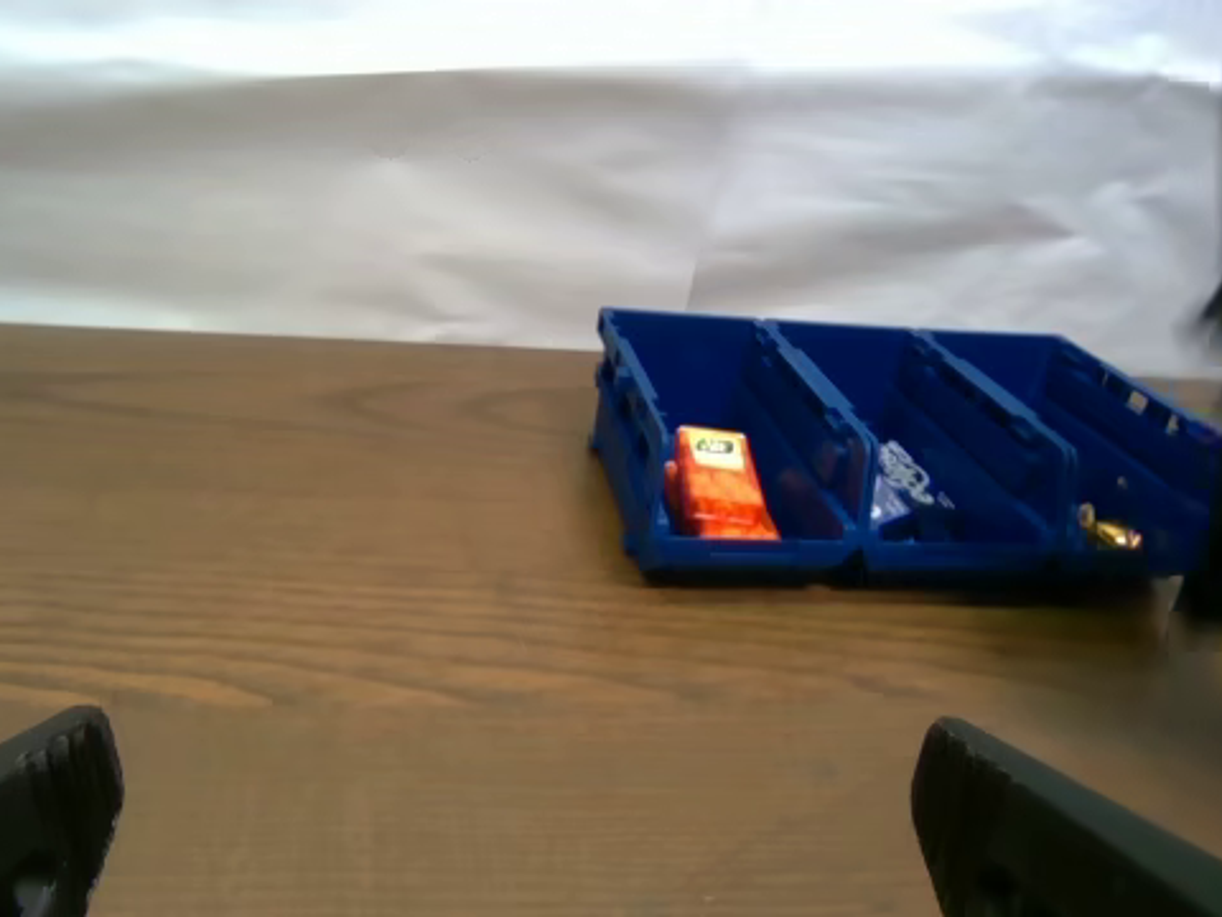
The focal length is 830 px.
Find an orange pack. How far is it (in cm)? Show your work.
Position in the image: (711, 485)
Opposite edges: (665, 482), (757, 482)
Size in the image = 757 − 665 = 92 px
True size ≈ 4.4 cm
Depth = focal length × true size / size in the image = 830 × 4.4 / 92 = 39.7 cm
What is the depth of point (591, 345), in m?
0.635
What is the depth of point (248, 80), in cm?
52.0
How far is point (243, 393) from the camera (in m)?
0.530
